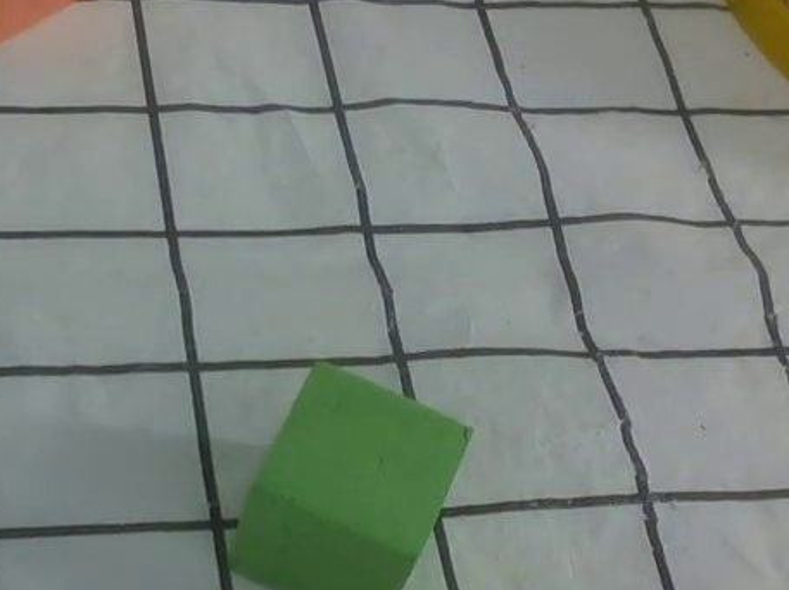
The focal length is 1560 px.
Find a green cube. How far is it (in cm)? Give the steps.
Position in the image: (342, 508)
Edges: (267, 458), (430, 537)
Size in the image = sqrt((430 - 267)^2 + (537 - 458)^2) = 181 px
True size ≈ 3.4 cm
Distance = focal length * true size / size in the image = 1560 * 3.4 / 181 = 29.3 cm
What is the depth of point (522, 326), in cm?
37.1
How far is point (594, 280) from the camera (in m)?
0.38
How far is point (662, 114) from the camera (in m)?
0.42
